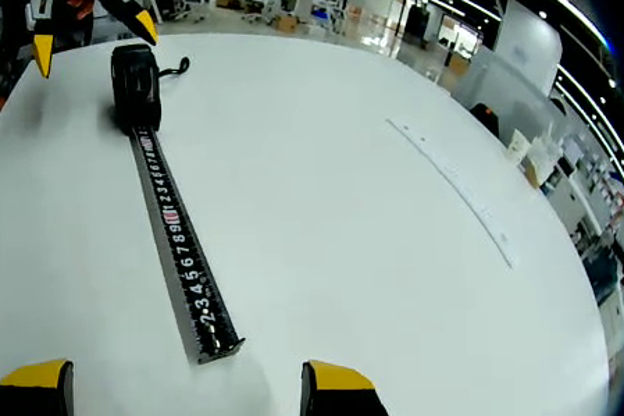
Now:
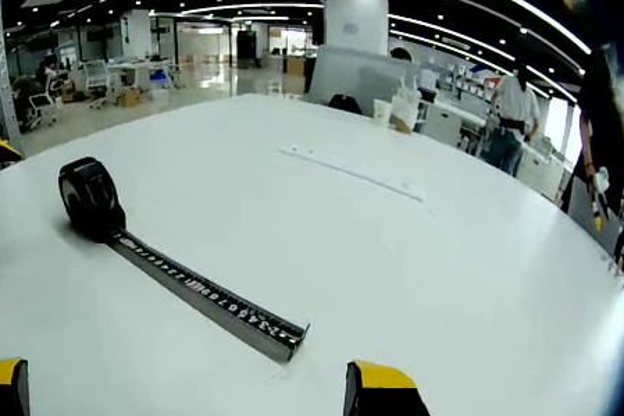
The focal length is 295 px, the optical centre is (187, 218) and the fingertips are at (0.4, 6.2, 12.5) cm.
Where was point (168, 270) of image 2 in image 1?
[160, 187]
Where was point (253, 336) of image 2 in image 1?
[182, 311]
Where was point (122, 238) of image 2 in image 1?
[145, 137]
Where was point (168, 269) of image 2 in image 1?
[161, 185]
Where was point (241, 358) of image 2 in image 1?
[163, 331]
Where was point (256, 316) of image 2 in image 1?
[203, 287]
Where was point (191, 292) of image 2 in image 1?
[161, 221]
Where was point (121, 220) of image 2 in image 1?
[155, 118]
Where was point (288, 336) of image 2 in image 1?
[216, 335]
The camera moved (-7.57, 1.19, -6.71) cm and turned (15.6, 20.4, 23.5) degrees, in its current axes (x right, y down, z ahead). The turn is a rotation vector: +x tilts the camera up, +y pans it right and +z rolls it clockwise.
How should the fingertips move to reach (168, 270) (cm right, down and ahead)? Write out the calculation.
Match in image 1: (160, 187)
Lens distortion: small
With the camera's turn undone = (160, 187) rotated by (-15.6, -20.4, -23.5) degrees = (52, 306)
Shift in x = 52 - 168 = -116 px
Pixels from centre = 52 - 187 = -135 px
Depth = (focal length * move right - pixels from centre * move ahead) / shift = (295 * (-7.57) - (-135) * (-6.71)) / (-116) = (-2233.15 - 905.85) / (-116) = -3139 / (-116) = 27.1 cm
Right of the camera = (x - centre x) * depth / focal length = (168 - 187) * 27.1 / 295 = -1.7 cm
Down from the camera = (y - centre y) * depth / focal length = (270 - 218) * 27.1 / 295 = 4.8 cm
From the fingertips = (right, down, depth) - fingertips = (-1.7, 4.8, 27.1) - (0.4, 6.2, 12.5) = (-2.1, -1.4, 14.6) cm
Between the fingers? no
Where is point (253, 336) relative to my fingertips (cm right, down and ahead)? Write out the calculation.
Match in image 1: (182, 311)
Lens distortion: small
With the camera's turn undone = (182, 311) rotated by (-15.6, -20.4, -23.5) degrees = (131, 433)
Shift in x = 131 - 253 = -122 px
Pixels from centre = 131 - 187 = -56 px
Depth = (focal length * move right - pixels from centre * move ahead) / shift = (295 * (-7.57) - (-56) * (-6.71)) / (-122) = (-2233.15 - 375.76) / (-122) = -2608.91 / (-122) = 21.4 cm
Right of the camera ≈ 5.2 cm
Down from the camera ≈ 9.2 cm
From the fingertips = (right, down, depth) - fingertips = (5.2, 9.2, 21.4) - (0.4, 6.2, 12.5) = (4.8, 3.0, 8.9) cm
Between the fingers? no
